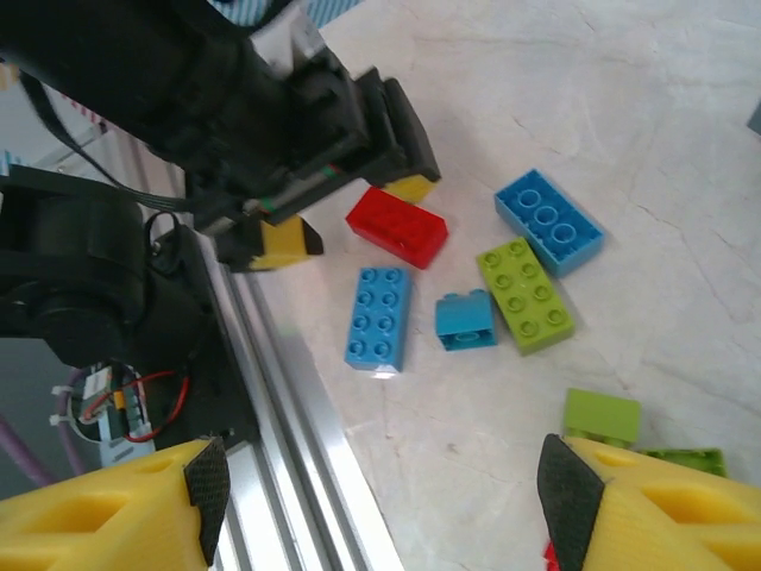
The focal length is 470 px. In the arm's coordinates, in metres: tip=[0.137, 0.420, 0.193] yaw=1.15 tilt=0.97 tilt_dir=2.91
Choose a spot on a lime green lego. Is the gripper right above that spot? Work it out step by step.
Lime green lego: at (538, 318)
Where the gripper would land: (475, 507)
Gap right in the image ≈ 0.046 m
Gap up in the image ≈ 0.093 m
Image right, in the arm's axes = (cos(yaw), sin(yaw)) = (cos(1.15), sin(1.15)) = (0.408, 0.913)
Image up, in the arm's axes = (-sin(yaw), cos(yaw)) = (-0.913, 0.408)
Move = gap right * image right + gap up * image up = 0.046 * (0.408, 0.913) + 0.093 * (-0.913, 0.408) = (-0.066, 0.080) m
New position = tip + move = (0.137, 0.420) + (-0.066, 0.080) = (0.071, 0.500) m
Distance to move = sqrt((-0.066)^2 + 0.080^2) = 0.104 m
Lined up (within 0.02 m)? 0.104 >= 0.02, so no
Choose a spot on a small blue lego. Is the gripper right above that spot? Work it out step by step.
Small blue lego: at (564, 238)
Where the gripper would land: (475, 507)
Gap right in the image ≈ 0.069 m
Gap up in the image ≈ 0.143 m
Image right, in the arm's axes = (cos(yaw), sin(yaw)) = (cos(1.15), sin(1.15)) = (0.408, 0.913)
Image up, in the arm's axes = (-sin(yaw), cos(yaw)) = (-0.913, 0.408)
Move = gap right * image right + gap up * image up = 0.069 * (0.408, 0.913) + 0.143 * (-0.913, 0.408) = (-0.102, 0.121) m
New position = tip + move = (0.137, 0.420) + (-0.102, 0.121) = (0.035, 0.541) m
Distance to move = sqrt((-0.102)^2 + 0.121^2) = 0.158 m
Lined up (within 0.02 m)? 0.158 >= 0.02, so no
